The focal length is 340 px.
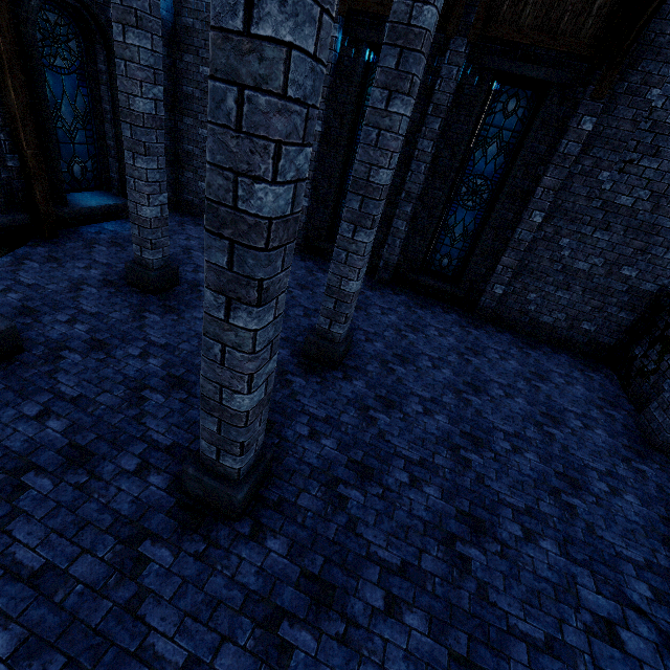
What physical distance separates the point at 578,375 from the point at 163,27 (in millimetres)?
13798

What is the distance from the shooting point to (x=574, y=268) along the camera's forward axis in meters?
8.30

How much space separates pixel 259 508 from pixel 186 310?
432 centimetres

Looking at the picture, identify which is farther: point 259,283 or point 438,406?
point 438,406

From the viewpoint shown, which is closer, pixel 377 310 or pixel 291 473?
pixel 291 473

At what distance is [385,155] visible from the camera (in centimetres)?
436

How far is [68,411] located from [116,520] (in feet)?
5.60

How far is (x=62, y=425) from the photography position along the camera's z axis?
402cm

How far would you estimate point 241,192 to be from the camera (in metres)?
1.96

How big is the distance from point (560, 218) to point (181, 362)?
29.0 ft

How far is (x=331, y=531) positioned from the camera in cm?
371

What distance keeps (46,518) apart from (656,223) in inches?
453

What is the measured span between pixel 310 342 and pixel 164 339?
249 cm

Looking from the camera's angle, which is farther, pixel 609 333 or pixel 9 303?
pixel 609 333

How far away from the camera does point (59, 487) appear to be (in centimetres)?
346

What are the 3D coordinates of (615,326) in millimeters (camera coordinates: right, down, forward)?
(7145, -227, 8547)

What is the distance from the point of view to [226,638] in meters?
2.79

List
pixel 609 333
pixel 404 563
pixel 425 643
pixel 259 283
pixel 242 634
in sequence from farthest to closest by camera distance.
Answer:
1. pixel 609 333
2. pixel 404 563
3. pixel 425 643
4. pixel 242 634
5. pixel 259 283

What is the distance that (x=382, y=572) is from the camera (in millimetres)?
3480

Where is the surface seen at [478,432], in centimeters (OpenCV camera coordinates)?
(240, 163, 559)

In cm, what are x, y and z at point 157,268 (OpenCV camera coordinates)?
(-354, -133, 669)

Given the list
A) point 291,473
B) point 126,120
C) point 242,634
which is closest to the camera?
point 242,634

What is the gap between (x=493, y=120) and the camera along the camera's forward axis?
7.94 metres
